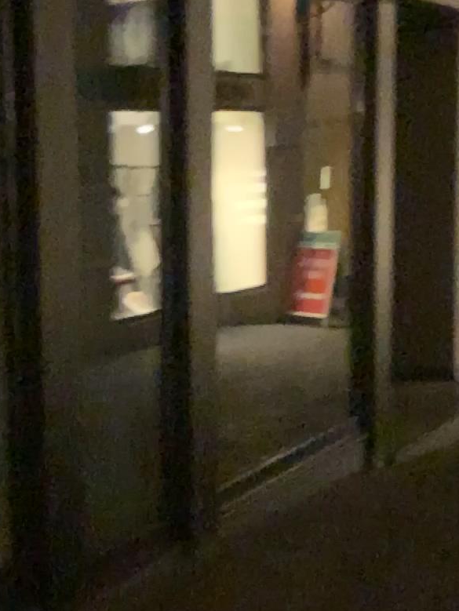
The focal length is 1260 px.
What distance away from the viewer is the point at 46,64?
4.24 m

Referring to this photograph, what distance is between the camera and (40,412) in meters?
4.38

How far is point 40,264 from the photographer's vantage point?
14.1 ft

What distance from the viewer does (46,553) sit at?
447cm

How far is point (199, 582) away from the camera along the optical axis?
196 inches
